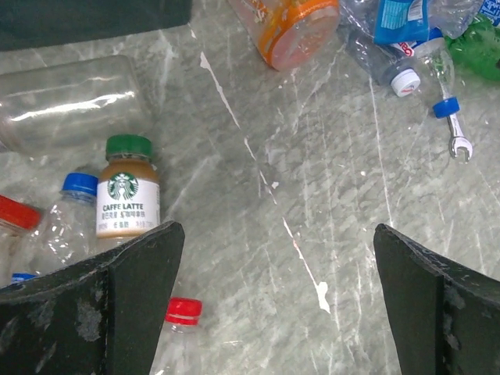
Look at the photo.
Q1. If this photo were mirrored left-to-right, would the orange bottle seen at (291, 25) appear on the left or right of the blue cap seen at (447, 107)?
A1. right

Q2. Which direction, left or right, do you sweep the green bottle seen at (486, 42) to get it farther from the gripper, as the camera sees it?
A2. right

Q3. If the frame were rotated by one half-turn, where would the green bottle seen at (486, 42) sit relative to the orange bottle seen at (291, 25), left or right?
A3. left

